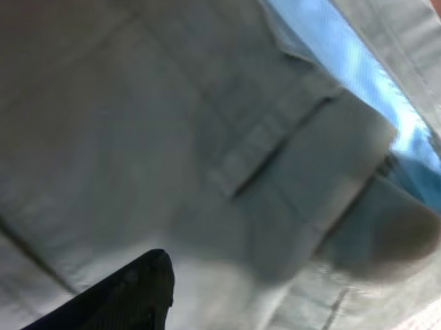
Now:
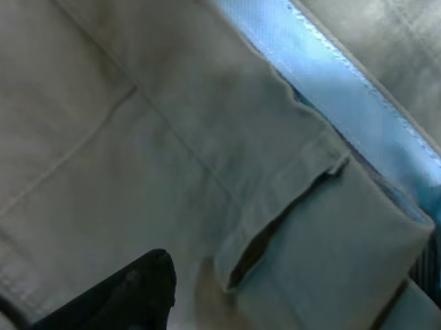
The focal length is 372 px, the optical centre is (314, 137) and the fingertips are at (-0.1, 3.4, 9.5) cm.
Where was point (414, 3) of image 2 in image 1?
out of view
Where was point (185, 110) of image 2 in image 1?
[189, 39]
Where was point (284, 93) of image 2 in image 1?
[274, 37]
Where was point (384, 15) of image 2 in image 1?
out of view
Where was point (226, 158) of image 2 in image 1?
[223, 87]
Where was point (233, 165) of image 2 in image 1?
[230, 92]
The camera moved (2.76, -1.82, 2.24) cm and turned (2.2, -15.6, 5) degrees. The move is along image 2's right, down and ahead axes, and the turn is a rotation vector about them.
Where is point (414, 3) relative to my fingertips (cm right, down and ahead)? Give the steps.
Same point in image 1: out of view, so can't triangulate
Estimated depth ≈ 12.1 cm
Right of the camera = (x - centre x) * depth / focal length = (414 - 314) * 12.1 / 372 = 3.3 cm
Down from the camera = (y - centre y) * depth / focal length = (3 - 137) * 12.1 / 372 = -4.4 cm
Offset = (right, down, depth) - fingertips = (3.3, -4.4, 12.1) - (-0.1, 3.4, 9.5) = (3.4, -7.8, 2.6) cm
Between the fingers? no
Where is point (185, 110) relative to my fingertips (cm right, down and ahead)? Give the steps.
Same point in image 1: (189, 39)
Lens distortion: small
Corrected for the turn = (189, 39) rotated by (-2.2, 15.6, -5) degrees = (288, 65)
Disparity in x = 288 - 185 = 103 px
Pixels from centre = 288 - 314 = -26 px
Depth = (focal length * move right - pixels from centre * move ahead) / disparity = (372 * 2.76 - (-26) * 2.24) / 103 = (1026.72 - (-58.24)) / 103 = 1084.96 / 103 = 10.5 cm
Right of the camera = (x - centre x) * depth / focal length = (185 - 314) * 10.5 / 372 = -3.6 cm
Down from the camera = (y - centre y) * depth / focal length = (110 - 137) * 10.5 / 372 = -0.8 cm
Offset = (right, down, depth) - fingertips = (-3.6, -0.8, 10.5) - (-0.1, 3.4, 9.5) = (-3.5, -4.2, 1.0) cm
Between the fingers? no
